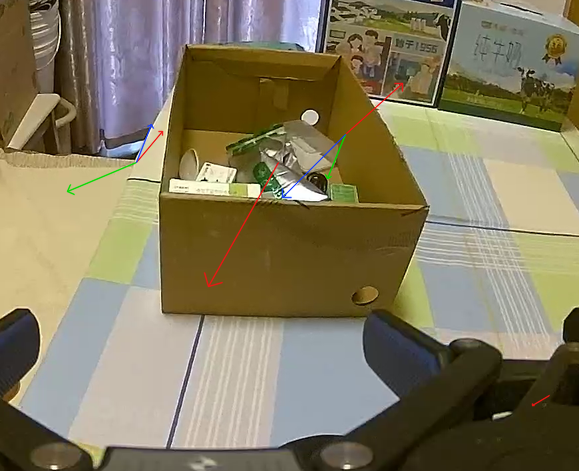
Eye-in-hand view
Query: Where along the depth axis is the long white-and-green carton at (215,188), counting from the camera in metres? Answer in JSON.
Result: {"estimate_m": 0.372}
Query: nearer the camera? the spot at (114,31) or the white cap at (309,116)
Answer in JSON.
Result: {"estimate": "white cap at (309,116)"}
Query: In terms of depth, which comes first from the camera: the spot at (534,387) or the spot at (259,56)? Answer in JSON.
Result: {"estimate": "spot at (534,387)"}
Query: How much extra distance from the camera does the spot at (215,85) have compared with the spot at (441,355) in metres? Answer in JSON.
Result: {"estimate_m": 0.526}
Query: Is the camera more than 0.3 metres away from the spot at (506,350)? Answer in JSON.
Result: {"estimate": true}
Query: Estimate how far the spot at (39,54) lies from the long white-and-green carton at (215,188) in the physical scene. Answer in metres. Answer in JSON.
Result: {"estimate_m": 1.357}
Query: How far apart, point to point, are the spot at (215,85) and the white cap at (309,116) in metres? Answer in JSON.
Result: {"estimate_m": 0.137}
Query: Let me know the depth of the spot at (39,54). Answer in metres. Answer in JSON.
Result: {"estimate_m": 1.374}
